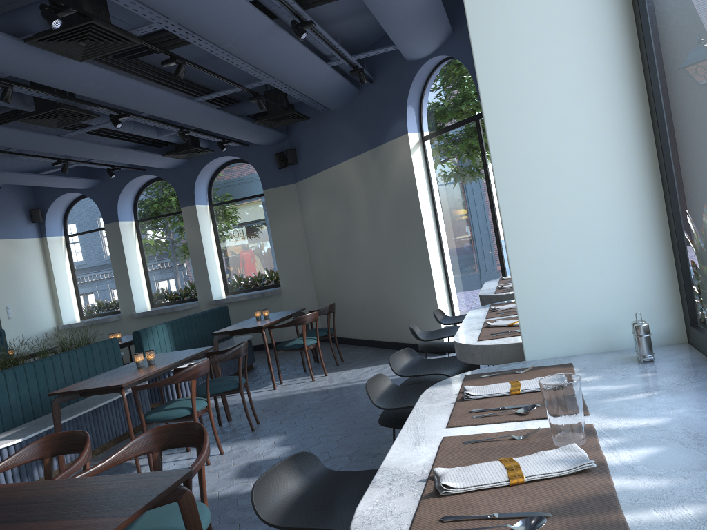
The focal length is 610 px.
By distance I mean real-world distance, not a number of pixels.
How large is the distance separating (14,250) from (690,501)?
12.0 metres

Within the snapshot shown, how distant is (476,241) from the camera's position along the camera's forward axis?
685 cm

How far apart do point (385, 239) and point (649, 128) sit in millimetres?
6257

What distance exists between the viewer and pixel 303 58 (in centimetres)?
614

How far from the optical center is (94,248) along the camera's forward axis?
11865 millimetres

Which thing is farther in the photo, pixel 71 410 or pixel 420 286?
pixel 420 286

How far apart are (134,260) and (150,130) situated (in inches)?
132

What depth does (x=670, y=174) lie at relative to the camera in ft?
5.77

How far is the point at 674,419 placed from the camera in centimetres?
124

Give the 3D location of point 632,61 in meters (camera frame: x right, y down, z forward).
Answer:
(0.83, -0.61, 1.83)

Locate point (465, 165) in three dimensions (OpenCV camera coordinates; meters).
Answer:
(1.24, -1.10, 6.80)

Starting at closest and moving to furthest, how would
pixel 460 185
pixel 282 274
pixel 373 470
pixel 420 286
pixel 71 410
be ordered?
1. pixel 373 470
2. pixel 71 410
3. pixel 460 185
4. pixel 420 286
5. pixel 282 274

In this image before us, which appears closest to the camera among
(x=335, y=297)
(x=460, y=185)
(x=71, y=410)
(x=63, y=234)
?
(x=71, y=410)

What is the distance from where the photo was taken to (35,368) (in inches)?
218

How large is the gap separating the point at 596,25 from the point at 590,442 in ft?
4.21

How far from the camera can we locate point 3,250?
1068 cm

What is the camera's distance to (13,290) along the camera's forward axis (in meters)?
10.7

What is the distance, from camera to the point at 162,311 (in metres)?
10.7

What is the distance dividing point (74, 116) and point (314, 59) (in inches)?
108

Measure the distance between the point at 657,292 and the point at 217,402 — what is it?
4732mm

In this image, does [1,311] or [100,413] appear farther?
[1,311]

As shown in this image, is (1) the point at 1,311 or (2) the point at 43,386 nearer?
(2) the point at 43,386

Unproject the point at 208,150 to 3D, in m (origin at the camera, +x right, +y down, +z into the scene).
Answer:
(-2.36, -1.88, 10.01)
